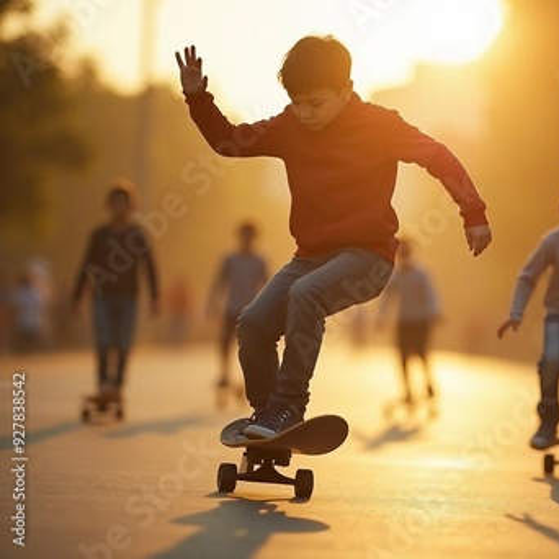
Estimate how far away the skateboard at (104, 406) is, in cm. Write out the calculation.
Endpoints: (81, 411), (124, 411)
True size ≈ 36.0 cm
Size in the image = 124 - 81 = 43 px
Focal length ≈ 1710 px
Distance = focal length * true size / size in the image = 1710 * 36.0 / 43 = 1431.6 cm
